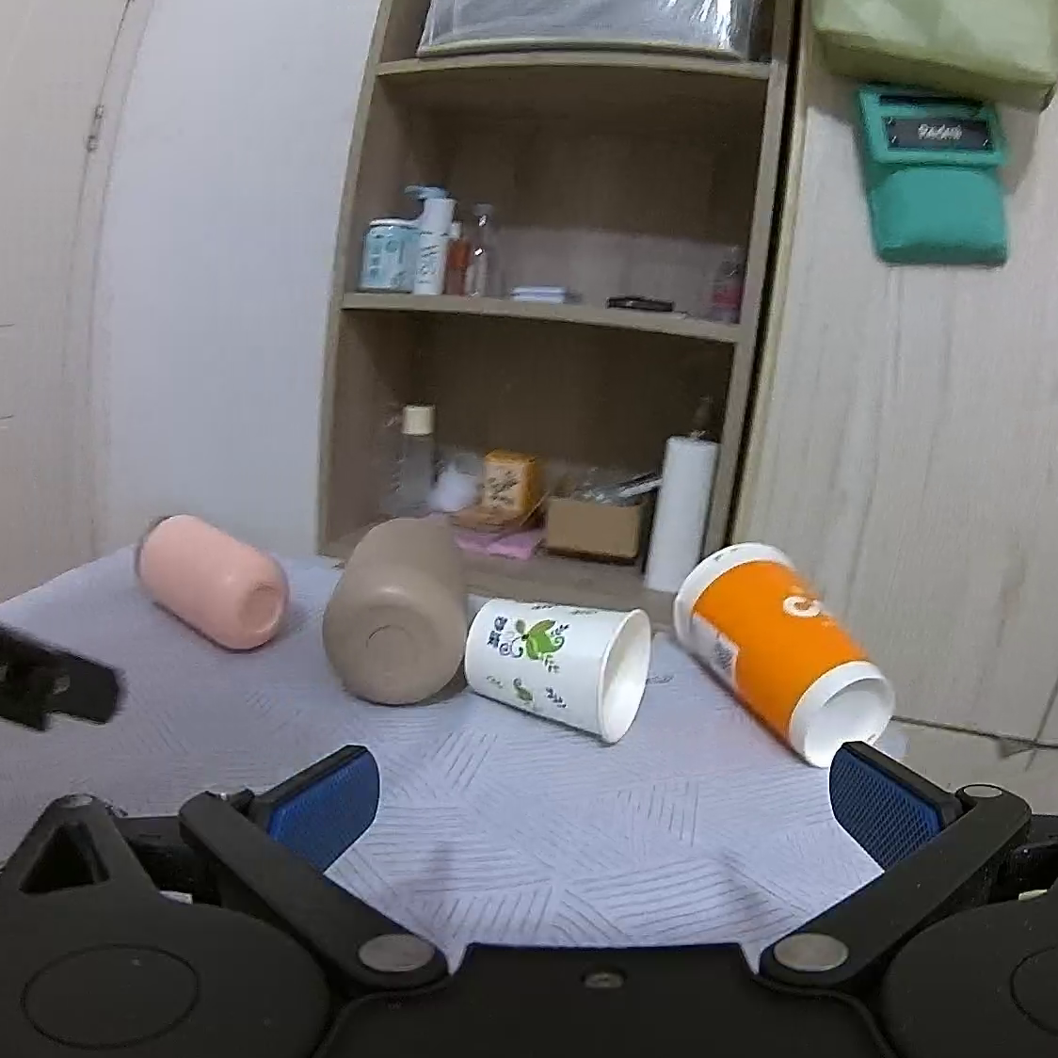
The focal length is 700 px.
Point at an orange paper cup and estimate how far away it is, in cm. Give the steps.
Position in the image: (748, 617)
Opposite edges: (736, 695), (830, 616)
Size in the image = sqrt((830 - 736)**2 + (695 - 616)**2) = 123 px
Physical size ~ 6.9 cm
Distance = focal length * physical size / size in the image = 700 * 6.9 / 123 = 39.3 cm
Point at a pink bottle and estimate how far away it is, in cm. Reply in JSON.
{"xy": [210, 579], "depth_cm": 36.0}
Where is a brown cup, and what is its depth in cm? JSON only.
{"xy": [398, 608], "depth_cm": 32.9}
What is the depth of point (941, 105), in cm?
46.5
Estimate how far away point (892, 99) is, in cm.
47.6
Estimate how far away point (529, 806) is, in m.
0.294
